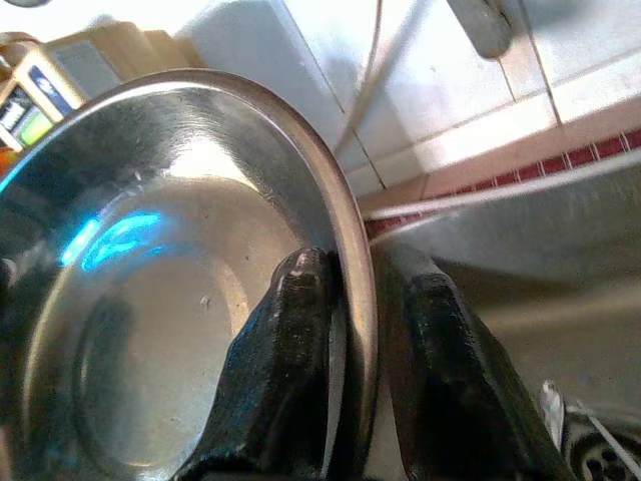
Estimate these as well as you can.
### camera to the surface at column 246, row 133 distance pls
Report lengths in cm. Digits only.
12.8

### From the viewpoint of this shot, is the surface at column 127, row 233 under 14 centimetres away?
Nope.

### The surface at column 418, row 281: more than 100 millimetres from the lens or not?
Nope.

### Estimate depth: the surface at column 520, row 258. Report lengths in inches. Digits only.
14.2

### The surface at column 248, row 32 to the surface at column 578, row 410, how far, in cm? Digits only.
46.2

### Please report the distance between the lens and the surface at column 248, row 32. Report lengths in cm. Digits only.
42.4

